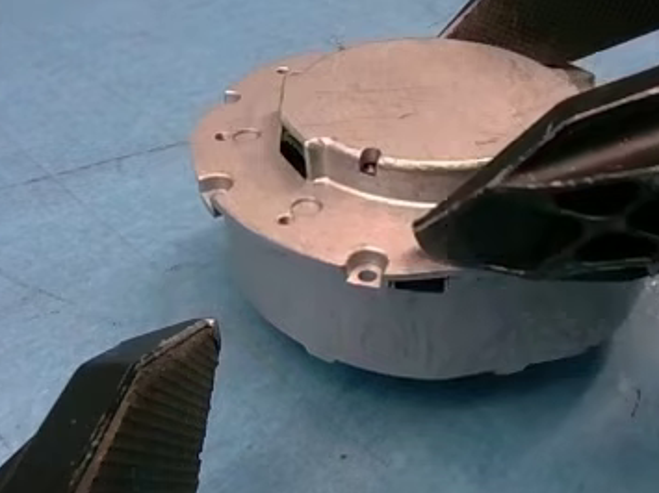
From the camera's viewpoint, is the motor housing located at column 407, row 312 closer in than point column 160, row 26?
Yes.
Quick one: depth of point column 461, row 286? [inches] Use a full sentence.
From the lens, point column 461, row 286 is about 4.5 in away.
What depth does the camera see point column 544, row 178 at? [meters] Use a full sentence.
The camera is separated from point column 544, row 178 by 0.088 m.
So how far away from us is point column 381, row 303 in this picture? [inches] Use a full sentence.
In this image, the depth of point column 381, row 303 is roughly 4.7 in.
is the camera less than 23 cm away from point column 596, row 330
Yes.
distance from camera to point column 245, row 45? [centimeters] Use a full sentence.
Point column 245, row 45 is at a depth of 26.7 cm.
